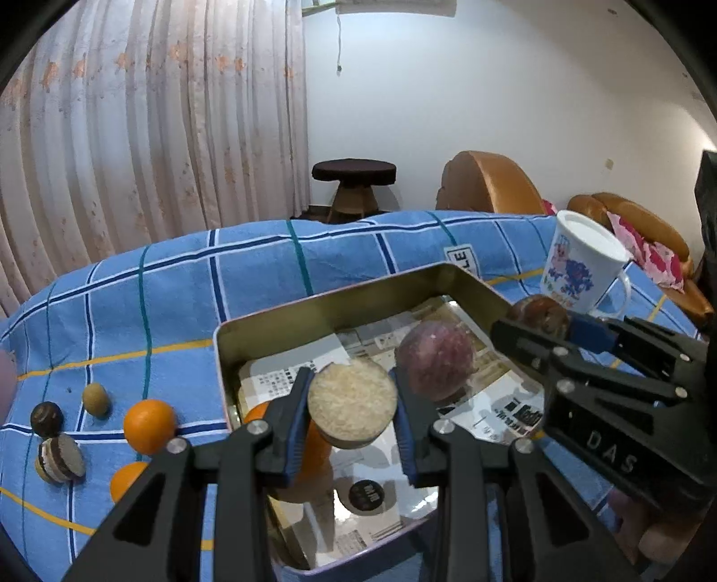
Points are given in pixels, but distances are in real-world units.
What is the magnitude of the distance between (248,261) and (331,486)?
0.605 ft

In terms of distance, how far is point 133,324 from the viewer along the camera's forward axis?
0.637ft

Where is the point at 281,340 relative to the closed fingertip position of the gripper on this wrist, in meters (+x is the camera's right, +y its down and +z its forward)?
(-0.050, -0.010, 0.065)

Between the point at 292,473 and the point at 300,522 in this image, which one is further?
the point at 300,522

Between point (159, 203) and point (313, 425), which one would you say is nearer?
point (313, 425)

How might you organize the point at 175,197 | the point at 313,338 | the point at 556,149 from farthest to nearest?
the point at 556,149 → the point at 175,197 → the point at 313,338

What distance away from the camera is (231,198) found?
1.382 metres

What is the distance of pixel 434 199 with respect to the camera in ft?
7.366

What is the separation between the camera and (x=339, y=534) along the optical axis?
4.10 inches

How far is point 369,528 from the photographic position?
10.7 cm

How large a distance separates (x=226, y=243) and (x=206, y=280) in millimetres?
38

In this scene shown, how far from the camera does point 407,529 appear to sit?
74 mm

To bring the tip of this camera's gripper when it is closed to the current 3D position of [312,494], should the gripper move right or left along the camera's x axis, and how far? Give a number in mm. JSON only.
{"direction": "left", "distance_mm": 21}

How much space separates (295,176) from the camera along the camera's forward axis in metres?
2.054

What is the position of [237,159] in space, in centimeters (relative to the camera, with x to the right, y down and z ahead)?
(-65.3, -85.0, 132.7)

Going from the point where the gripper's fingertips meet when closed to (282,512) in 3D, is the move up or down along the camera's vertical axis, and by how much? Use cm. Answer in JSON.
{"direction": "down", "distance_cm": 7.6}

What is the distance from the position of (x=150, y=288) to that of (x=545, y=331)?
301 millimetres

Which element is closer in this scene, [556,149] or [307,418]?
[307,418]

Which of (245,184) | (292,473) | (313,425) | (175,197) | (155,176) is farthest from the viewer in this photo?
(245,184)

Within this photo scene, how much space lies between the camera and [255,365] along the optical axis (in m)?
0.191

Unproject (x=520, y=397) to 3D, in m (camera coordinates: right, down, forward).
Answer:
(0.124, 0.066, 0.164)

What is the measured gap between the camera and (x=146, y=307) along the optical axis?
199 millimetres

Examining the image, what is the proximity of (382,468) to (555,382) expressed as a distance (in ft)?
0.349

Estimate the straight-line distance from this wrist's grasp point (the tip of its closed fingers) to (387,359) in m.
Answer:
0.076

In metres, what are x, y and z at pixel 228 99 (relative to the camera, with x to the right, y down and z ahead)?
(-0.669, -1.140, 1.075)

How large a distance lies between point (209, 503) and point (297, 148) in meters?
2.343

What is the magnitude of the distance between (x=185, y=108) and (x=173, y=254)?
46.24 inches
